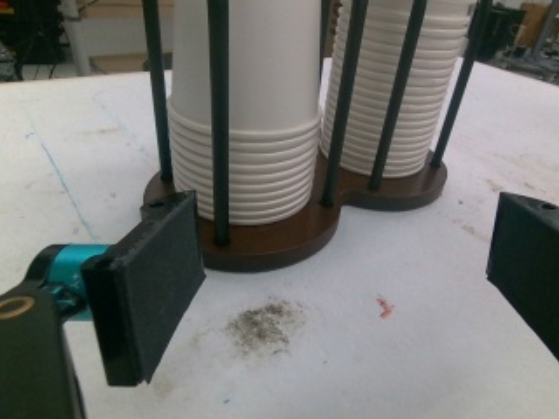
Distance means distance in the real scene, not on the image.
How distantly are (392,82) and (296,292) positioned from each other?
4.98 inches

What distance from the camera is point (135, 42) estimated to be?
1.75 meters

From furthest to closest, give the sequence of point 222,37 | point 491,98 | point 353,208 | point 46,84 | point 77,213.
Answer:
1. point 491,98
2. point 46,84
3. point 353,208
4. point 77,213
5. point 222,37

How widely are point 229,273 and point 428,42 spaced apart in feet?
0.51

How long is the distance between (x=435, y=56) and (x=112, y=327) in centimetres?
20.2

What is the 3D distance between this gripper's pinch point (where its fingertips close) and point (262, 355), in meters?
0.06

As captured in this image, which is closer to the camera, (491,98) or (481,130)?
(481,130)

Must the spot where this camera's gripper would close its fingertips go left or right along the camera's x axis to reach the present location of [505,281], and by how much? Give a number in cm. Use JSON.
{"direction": "right", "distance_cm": 4.0}

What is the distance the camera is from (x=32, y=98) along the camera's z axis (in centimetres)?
32.7

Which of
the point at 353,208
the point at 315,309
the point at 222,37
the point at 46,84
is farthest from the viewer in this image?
the point at 46,84

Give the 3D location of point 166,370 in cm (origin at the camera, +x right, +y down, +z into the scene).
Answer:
(-3.9, 5.7, 13.6)

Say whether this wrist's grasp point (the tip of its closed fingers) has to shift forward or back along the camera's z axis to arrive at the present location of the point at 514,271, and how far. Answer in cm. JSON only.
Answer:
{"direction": "back", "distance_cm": 2.1}

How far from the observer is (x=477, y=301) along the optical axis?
0.566ft

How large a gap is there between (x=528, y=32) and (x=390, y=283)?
4.52 m

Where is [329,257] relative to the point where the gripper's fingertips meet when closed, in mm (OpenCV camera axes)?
(6, 17, 79)

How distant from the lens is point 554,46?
10.375 ft

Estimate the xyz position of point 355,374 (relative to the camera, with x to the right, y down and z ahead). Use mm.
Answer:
(28, 61, 139)

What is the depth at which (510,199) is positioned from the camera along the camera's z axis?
94mm

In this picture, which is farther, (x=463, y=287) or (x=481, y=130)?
(x=481, y=130)

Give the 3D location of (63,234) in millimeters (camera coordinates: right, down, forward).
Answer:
(-104, 12, 192)

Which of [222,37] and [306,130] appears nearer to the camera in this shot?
[222,37]

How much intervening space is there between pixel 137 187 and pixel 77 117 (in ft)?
0.38

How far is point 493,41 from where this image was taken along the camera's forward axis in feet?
11.11

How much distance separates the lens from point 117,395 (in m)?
0.13

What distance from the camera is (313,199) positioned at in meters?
0.21

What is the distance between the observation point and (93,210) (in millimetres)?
210

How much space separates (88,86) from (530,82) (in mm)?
601
